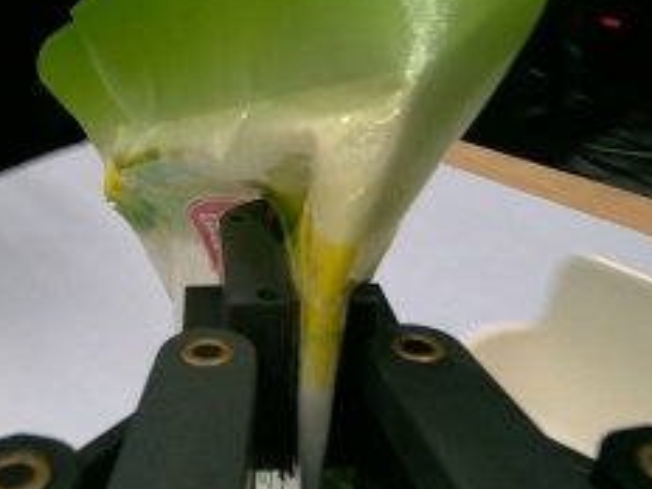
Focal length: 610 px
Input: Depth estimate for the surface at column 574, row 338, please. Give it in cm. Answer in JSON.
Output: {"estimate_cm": 25.7}
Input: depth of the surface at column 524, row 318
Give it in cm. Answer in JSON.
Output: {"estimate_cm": 35.1}
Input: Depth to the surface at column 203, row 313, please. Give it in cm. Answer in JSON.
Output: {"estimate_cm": 8.7}
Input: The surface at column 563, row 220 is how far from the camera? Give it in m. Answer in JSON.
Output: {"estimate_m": 0.426}
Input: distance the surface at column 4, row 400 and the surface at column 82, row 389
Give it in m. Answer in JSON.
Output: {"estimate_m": 0.044}
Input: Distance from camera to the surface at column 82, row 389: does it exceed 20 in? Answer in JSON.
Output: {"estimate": false}
